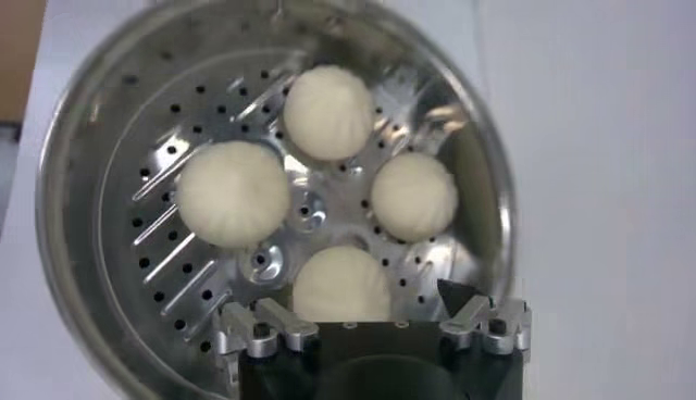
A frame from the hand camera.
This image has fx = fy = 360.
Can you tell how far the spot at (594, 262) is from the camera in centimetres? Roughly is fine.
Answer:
42cm
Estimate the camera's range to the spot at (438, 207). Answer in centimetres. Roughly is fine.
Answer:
28cm
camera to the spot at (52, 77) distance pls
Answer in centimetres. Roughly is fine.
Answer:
39cm
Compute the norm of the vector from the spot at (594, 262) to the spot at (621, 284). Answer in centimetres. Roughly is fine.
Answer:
4cm
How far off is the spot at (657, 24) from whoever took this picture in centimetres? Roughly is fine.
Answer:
38cm
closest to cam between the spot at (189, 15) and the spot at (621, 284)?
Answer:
the spot at (189, 15)
